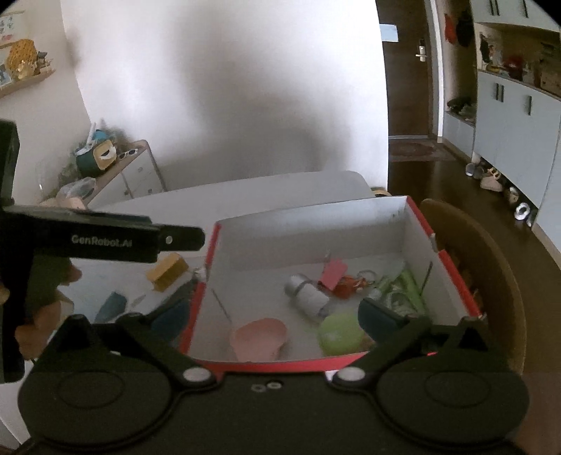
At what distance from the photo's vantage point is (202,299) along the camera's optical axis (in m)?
0.255

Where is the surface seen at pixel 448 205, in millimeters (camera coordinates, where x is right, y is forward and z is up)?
(321, 401, 66)

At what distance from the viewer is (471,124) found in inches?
65.78

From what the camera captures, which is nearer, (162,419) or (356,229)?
(162,419)

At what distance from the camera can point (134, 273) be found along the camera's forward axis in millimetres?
464

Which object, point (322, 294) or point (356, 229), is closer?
point (322, 294)

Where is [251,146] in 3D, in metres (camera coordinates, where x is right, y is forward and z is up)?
(-0.112, 1.220, 0.462)

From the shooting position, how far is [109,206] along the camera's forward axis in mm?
730

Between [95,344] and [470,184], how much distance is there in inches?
93.52

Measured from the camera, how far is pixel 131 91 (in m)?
1.008

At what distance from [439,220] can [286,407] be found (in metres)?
0.492

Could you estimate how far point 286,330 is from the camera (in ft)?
0.960

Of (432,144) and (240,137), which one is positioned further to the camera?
(432,144)

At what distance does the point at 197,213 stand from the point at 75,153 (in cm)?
89.8

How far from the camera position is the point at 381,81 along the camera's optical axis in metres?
0.961

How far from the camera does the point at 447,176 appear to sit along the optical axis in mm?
1813

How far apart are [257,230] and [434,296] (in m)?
0.246

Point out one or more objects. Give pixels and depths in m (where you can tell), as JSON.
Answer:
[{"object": "green ball", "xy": [340, 334], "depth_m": 0.215}, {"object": "cardboard box", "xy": [315, 224], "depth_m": 0.353}, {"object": "wooden chair", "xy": [491, 265], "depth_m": 0.289}, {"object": "silver cylinder", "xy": [309, 296], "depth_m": 0.306}, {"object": "pink dish", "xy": [259, 337], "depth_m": 0.295}, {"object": "red keyring", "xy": [348, 285]}]
